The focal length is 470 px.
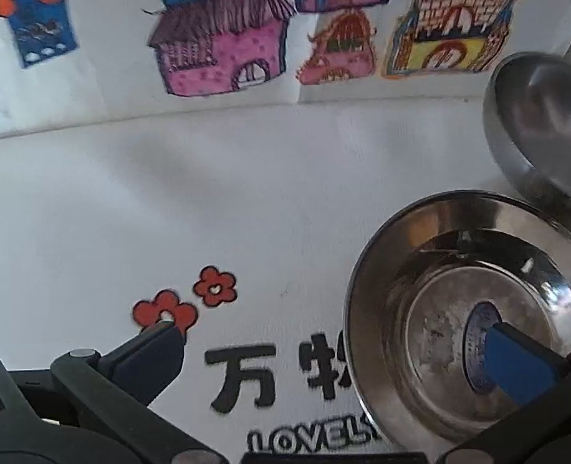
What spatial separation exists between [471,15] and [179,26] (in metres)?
0.173

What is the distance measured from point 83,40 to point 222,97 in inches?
3.75

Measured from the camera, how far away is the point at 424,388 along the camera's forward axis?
210mm

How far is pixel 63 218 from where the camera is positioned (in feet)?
0.787

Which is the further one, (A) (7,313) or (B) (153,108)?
(B) (153,108)

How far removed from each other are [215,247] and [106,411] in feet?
0.549

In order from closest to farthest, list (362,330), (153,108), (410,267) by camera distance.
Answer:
1. (362,330)
2. (410,267)
3. (153,108)

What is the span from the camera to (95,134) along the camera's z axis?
0.874ft

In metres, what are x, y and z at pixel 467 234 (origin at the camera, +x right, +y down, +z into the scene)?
(0.098, 0.002, 0.239)

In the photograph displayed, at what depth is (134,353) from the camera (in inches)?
4.33

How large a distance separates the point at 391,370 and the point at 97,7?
231 mm

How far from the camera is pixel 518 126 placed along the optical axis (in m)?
0.251

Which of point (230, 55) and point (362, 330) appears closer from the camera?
point (362, 330)

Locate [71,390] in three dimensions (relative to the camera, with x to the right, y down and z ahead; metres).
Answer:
(-0.042, 0.031, 0.080)

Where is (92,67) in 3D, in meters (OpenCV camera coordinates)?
(-0.112, -0.092, 0.238)

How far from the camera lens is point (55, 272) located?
0.226 metres

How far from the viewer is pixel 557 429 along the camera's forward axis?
0.063 meters

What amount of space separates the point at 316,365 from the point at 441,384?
6.3cm

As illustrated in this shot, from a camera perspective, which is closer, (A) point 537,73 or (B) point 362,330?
(B) point 362,330

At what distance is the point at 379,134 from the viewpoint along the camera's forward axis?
0.928 ft

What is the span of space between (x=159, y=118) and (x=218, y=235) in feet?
0.295

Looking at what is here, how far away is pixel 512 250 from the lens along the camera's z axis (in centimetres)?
24.0

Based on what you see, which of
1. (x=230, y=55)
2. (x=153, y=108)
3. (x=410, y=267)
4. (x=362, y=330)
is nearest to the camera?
(x=362, y=330)
